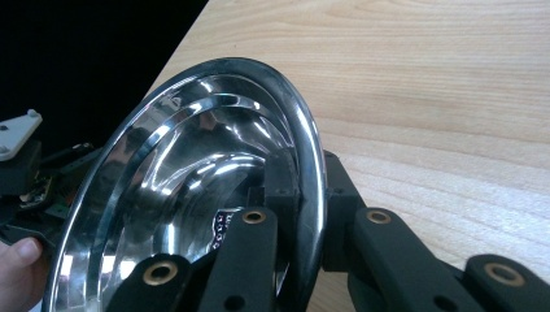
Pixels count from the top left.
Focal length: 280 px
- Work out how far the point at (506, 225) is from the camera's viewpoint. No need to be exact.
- 11 cm from the camera.
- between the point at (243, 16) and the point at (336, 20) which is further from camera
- The point at (243, 16) is the farther one.
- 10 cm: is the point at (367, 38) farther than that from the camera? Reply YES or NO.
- YES
